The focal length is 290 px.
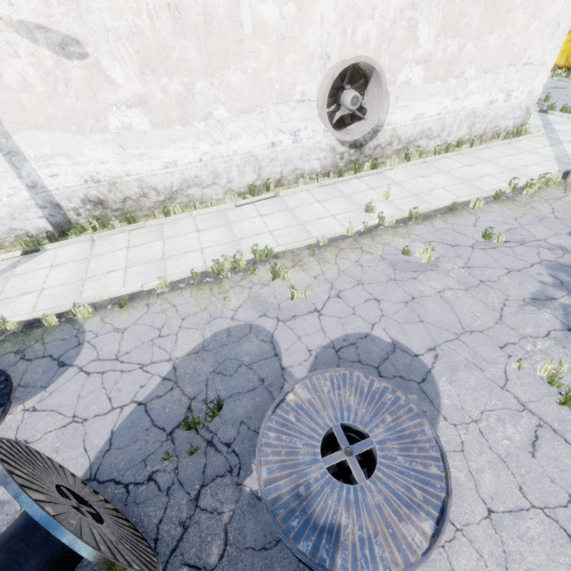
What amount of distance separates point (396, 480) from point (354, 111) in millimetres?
10029

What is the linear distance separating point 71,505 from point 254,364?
290 centimetres

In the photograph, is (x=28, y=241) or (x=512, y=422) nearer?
(x=512, y=422)

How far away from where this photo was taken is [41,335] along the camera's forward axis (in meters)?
6.02

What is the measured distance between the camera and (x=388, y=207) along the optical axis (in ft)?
28.7

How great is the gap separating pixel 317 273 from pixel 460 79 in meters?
9.58

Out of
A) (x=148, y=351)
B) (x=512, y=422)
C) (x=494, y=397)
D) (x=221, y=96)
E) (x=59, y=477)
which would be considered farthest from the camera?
(x=221, y=96)

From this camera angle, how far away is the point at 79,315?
19.9ft

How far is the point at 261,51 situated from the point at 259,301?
691 centimetres

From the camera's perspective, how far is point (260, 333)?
563 cm

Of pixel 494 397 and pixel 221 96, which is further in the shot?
pixel 221 96

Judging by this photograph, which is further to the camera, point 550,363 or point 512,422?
point 550,363

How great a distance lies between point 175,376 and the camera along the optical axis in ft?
16.6

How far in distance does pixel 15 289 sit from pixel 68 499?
667 cm

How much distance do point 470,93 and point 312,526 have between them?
46.1 ft

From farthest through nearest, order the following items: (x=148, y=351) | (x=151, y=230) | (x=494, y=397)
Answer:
(x=151, y=230), (x=148, y=351), (x=494, y=397)

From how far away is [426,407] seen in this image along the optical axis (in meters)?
4.36

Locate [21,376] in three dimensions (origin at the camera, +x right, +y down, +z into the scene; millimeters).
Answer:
(-4913, 1688, 5320)

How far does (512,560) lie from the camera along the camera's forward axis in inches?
122

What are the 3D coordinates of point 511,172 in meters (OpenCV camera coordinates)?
(7.86, -3.92, 9.92)

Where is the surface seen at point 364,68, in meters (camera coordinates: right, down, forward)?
(2.48, -6.84, 8.98)

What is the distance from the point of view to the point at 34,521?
8.28ft

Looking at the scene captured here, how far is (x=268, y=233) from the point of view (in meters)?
8.23
